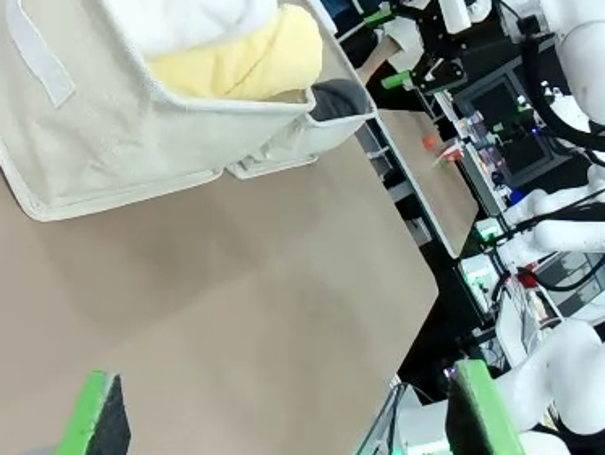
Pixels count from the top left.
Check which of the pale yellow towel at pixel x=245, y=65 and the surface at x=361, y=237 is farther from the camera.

the surface at x=361, y=237

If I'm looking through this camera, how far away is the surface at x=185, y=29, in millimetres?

403 mm

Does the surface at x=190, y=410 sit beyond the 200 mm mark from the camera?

yes

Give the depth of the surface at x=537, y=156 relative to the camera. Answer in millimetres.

4054 mm

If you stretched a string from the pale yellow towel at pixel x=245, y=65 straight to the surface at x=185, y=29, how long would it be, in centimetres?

9.6 cm

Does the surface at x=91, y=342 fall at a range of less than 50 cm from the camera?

yes

